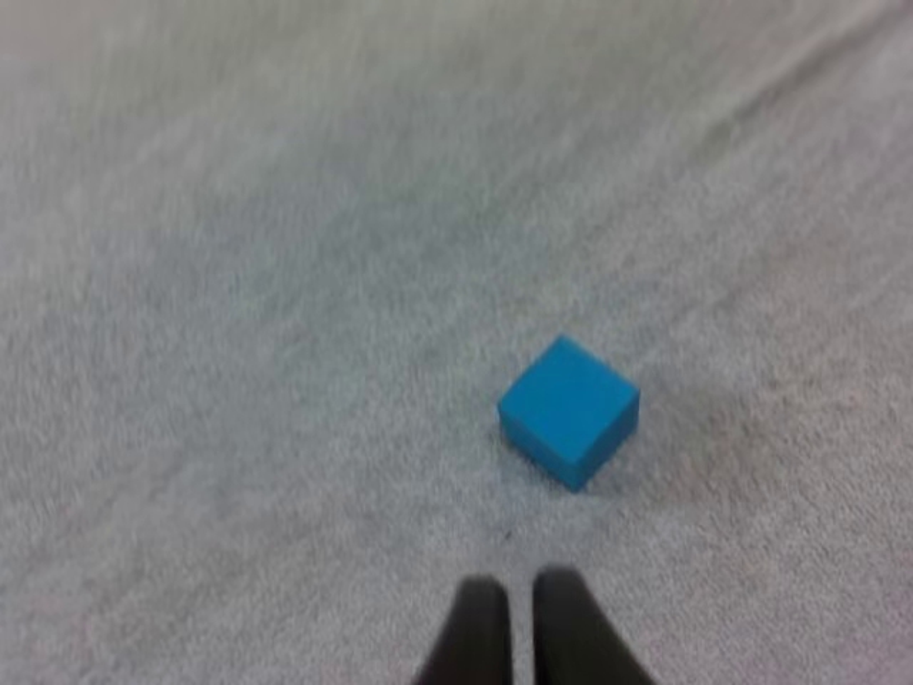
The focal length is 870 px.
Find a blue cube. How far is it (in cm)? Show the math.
Pixel: (567, 410)
Opposite edges: (529, 457), (608, 365)
Span in pixels = √((608 − 529)² + (457 − 365)²) = 121 px
Actual span ≈ 4.3 cm
Distance = focal length × actual span ÷ span in pixels = 870 × 4.3 ÷ 121 = 30.9 cm
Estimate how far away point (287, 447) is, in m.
0.327
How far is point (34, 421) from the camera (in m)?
0.347
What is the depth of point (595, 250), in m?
0.343
